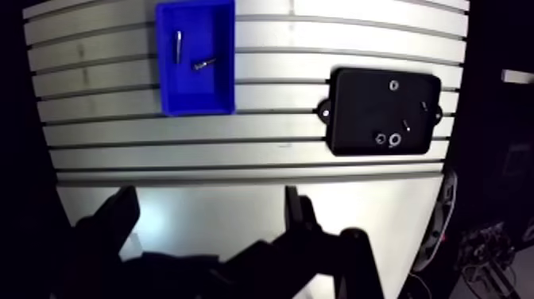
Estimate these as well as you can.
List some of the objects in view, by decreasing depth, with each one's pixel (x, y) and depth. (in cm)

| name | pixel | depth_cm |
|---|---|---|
| small metal screw | [395, 139] | 51.5 |
| small metal screw | [381, 138] | 51.0 |
| blue plastic bin | [195, 38] | 42.5 |

